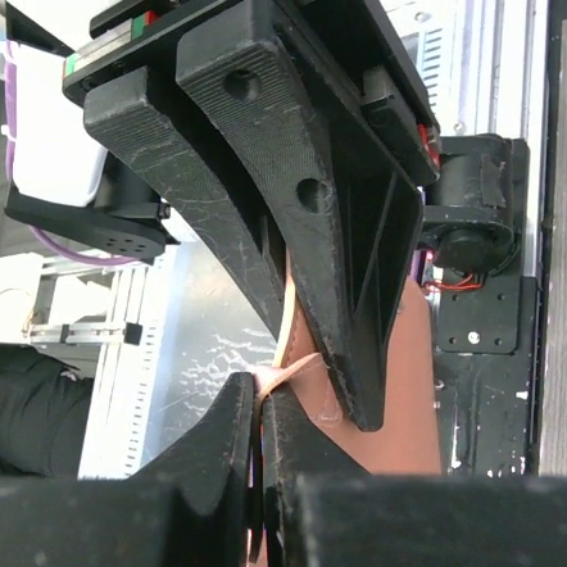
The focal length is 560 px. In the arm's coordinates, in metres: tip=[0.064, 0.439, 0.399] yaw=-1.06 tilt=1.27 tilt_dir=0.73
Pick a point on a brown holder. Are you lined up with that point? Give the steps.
Brown holder: pixel (404, 385)
Going straight down, the gripper lands at: (532, 459)
Offset right in the image ≈ 0.020 m (as if seen from straight overhead; perspective puts the point's pixel left of the landing spot)
Offset up in the image ≈ 0.006 m
Image right, in the arm's axes = (cos(yaw), sin(yaw)) = (cos(-1.06), sin(-1.06)) = (0.489, -0.872)
Image up, in the arm's axes = (-sin(yaw), cos(yaw)) = (0.872, 0.489)
Move = offset right × image right + offset up × image up = 0.020 × (0.489, -0.872) + 0.006 × (0.872, 0.489) = (0.015, -0.015) m
Target = tip + move = (0.064, 0.439) + (0.015, -0.015) = (0.079, 0.424) m
Distance to move = √(0.015² + (-0.015)²) = 0.021 m
Lined up (within 0.02 m)? 0.021 ≥ 0.02, so no
